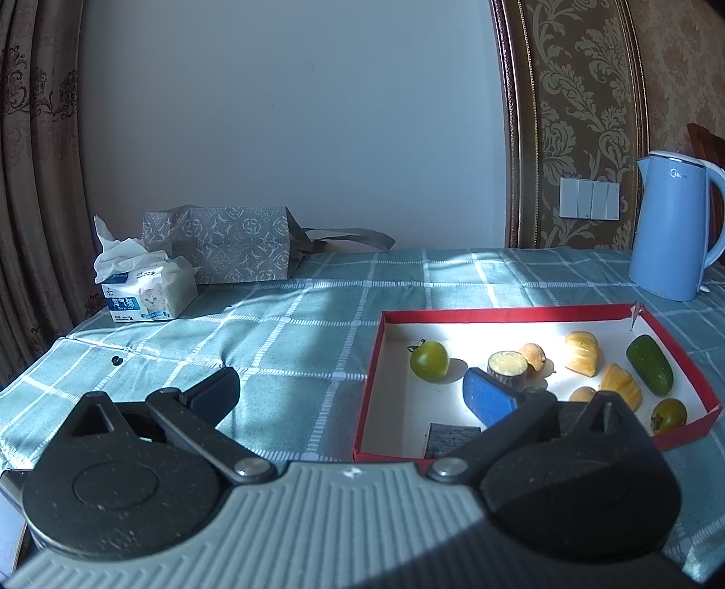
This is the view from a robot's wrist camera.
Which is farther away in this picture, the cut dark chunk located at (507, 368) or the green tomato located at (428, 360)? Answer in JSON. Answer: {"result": "green tomato"}
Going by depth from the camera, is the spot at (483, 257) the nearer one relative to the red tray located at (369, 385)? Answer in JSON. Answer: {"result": false}
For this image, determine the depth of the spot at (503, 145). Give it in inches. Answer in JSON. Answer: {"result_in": 25.1}
